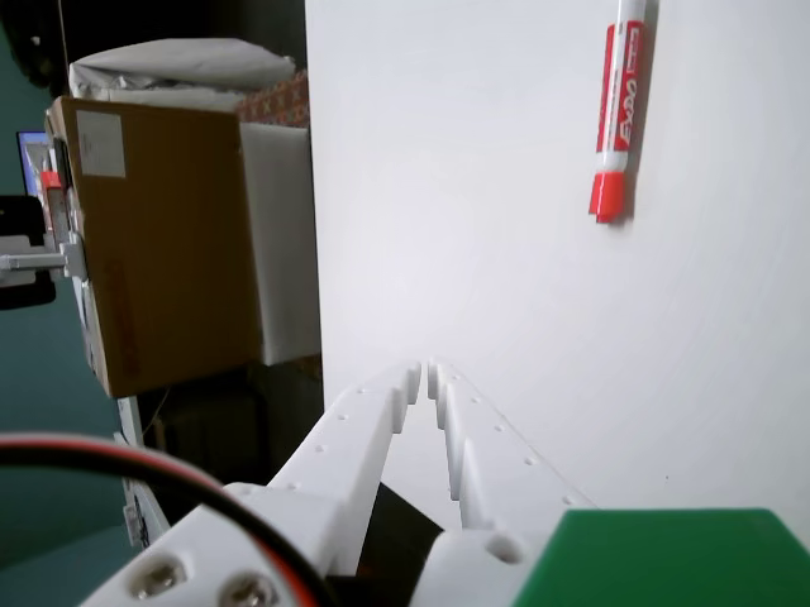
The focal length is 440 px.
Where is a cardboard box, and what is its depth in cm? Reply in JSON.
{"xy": [158, 208], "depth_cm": 67.7}
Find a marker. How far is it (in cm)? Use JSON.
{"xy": [623, 53], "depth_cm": 23.0}
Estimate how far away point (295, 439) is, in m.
2.716
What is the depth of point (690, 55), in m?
0.221
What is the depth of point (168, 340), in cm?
72.8
